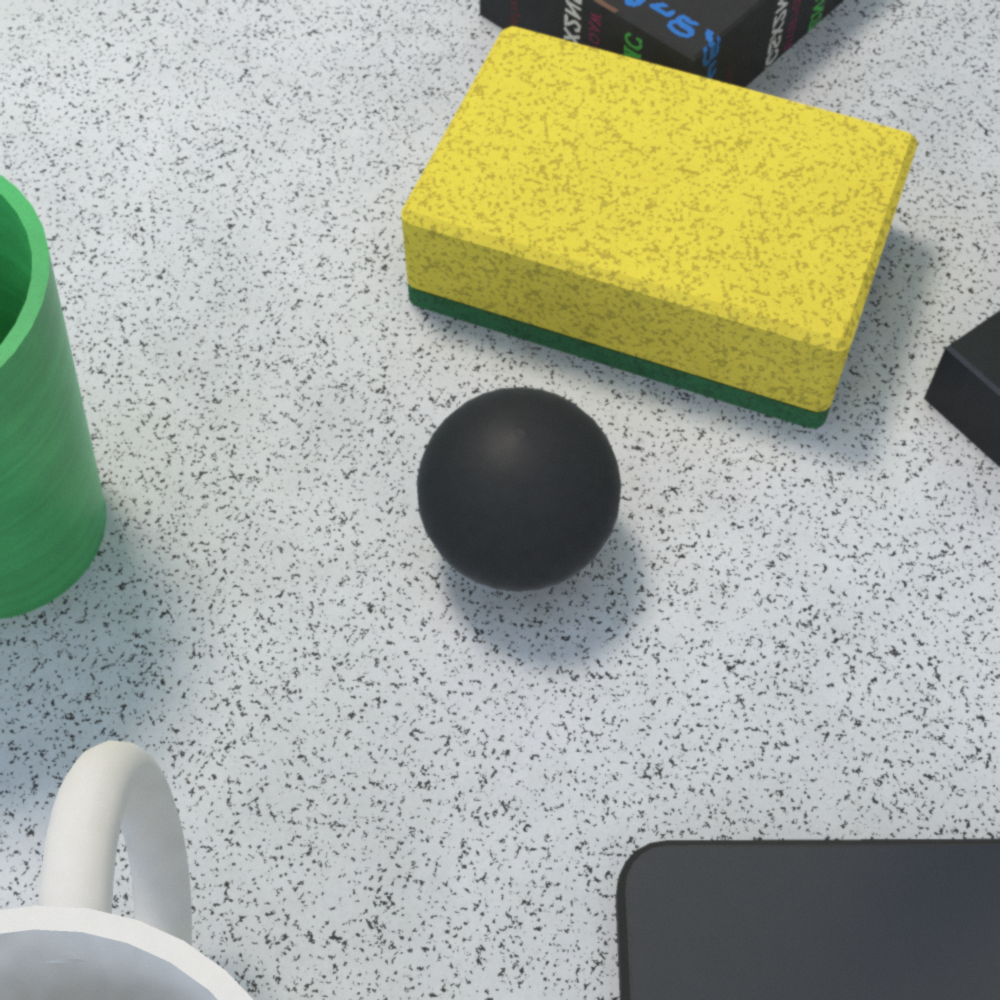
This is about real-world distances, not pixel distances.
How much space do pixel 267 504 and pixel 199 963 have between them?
15.9 cm

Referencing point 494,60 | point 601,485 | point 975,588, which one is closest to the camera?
point 601,485

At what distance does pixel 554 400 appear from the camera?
301 mm

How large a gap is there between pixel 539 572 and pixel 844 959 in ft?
0.305

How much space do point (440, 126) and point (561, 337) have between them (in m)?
0.080

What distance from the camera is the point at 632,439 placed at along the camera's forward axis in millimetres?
341

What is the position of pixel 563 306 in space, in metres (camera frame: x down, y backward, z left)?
(-0.044, -0.338, -0.015)

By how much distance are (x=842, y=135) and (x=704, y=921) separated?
18.2 centimetres

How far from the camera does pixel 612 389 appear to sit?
13.71 inches

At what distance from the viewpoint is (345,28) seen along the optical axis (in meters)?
0.411

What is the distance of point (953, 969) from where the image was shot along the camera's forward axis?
272 millimetres

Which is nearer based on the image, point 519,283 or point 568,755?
point 568,755

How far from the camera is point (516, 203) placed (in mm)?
334

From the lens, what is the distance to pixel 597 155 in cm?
34.2

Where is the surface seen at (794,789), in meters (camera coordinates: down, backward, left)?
(0.058, -0.298, -0.059)

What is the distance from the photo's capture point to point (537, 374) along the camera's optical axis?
0.351 metres

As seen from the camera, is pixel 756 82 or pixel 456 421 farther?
pixel 756 82

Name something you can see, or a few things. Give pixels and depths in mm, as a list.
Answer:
- ball (518,489): 288 mm
